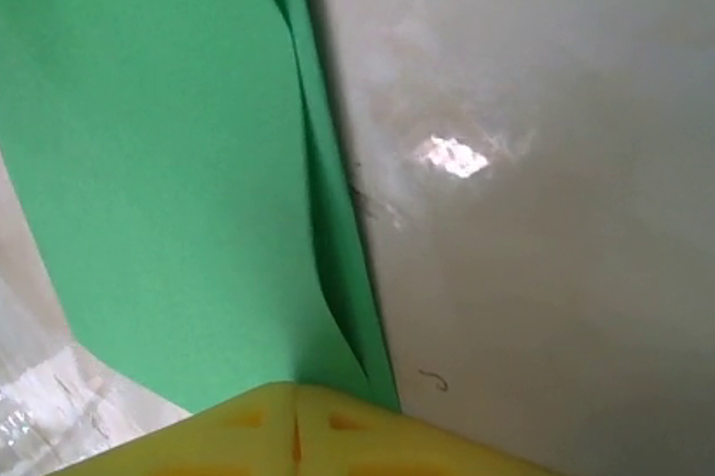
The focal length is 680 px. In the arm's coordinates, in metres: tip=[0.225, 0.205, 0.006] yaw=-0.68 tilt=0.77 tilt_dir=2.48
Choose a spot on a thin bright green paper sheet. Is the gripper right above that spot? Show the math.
Thin bright green paper sheet: pixel (170, 147)
Where the gripper would land: (304, 416)
Error right in the image ~ -0.023 m
Error up in the image ~ 0.034 m
Image right, in the arm's axes = (cos(yaw), sin(yaw)) = (cos(-0.68), sin(-0.68)) = (0.778, -0.629)
Image up, in the arm's axes = (-sin(yaw), cos(yaw)) = (0.629, 0.778)
Move = error right * image right + error up * image up = -0.023 * (0.778, -0.629) + 0.034 * (0.629, 0.778) = (0.003, 0.041) m
New position = tip + move = (0.225, 0.205) + (0.003, 0.041) = (0.228, 0.246) m
Length of the move = sqrt(0.003**2 + 0.041**2) = 0.041 m
Lined up (within 0.02 m)? 0.041 >= 0.02, so no
